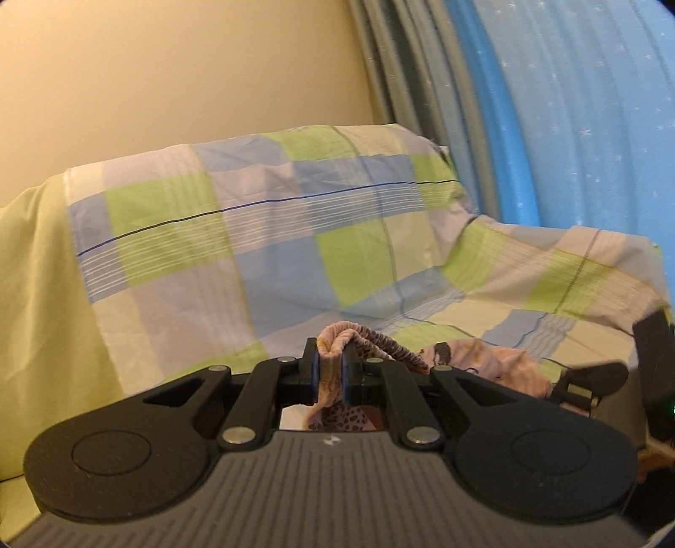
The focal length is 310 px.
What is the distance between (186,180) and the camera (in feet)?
1.480

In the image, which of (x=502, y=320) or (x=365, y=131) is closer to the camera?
(x=502, y=320)

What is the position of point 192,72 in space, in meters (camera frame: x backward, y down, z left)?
(-0.760, -0.613, 0.438)

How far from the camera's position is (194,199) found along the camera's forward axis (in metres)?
0.454

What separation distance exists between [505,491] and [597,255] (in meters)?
0.666

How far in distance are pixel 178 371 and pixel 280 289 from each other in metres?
0.221

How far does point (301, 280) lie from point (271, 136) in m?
0.286

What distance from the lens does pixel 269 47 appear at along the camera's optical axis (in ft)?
2.867

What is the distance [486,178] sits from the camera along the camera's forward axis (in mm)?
807

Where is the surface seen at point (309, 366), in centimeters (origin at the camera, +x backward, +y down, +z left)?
(-10.5, 3.4, 0.8)

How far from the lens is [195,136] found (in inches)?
31.32

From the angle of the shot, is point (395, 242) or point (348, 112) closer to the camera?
point (395, 242)

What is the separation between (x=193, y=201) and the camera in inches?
17.81

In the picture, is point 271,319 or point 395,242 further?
point 395,242

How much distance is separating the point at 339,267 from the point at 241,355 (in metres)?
0.240

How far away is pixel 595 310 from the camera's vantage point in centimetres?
46.5

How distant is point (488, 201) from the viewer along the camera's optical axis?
822 millimetres

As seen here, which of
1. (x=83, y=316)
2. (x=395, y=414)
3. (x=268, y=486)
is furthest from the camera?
(x=83, y=316)

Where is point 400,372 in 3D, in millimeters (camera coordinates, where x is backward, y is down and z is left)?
(-92, 32, -21)

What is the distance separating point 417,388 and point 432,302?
662 mm

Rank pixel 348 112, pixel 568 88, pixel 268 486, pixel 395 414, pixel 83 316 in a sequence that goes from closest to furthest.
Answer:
pixel 268 486
pixel 395 414
pixel 83 316
pixel 568 88
pixel 348 112

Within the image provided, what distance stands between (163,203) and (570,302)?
79.2cm

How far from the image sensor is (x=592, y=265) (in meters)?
0.479
